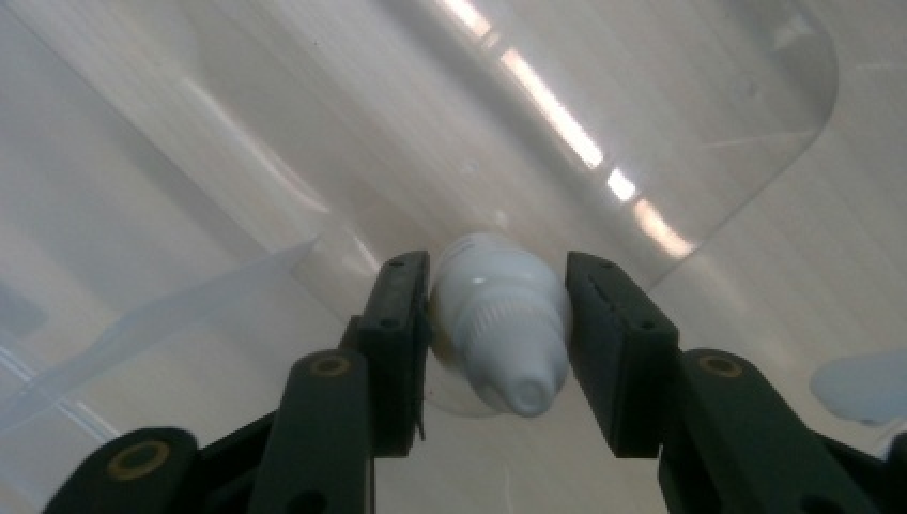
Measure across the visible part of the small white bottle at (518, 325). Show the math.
True size ≈ 2.6 cm
Edges: (433, 318), (567, 330)
Size in the image = √((567 - 433)² + (330 - 318)²) = 135 px
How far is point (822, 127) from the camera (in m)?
0.15
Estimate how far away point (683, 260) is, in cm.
16.1
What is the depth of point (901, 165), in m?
0.15
